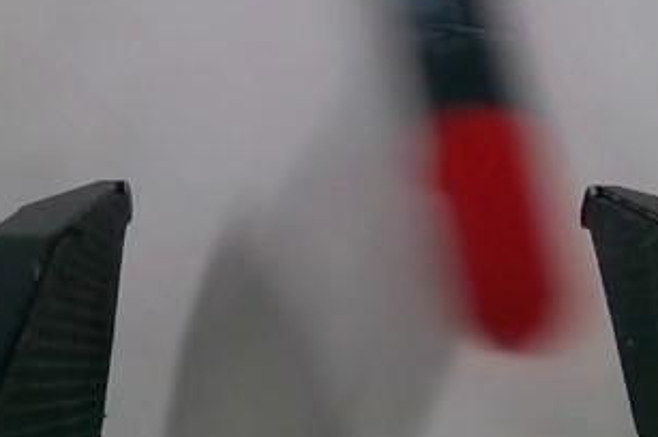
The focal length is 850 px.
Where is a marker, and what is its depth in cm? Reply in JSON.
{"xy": [451, 91], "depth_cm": 13.5}
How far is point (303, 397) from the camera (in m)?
0.112
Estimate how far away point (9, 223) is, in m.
0.080
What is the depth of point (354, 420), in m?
0.111
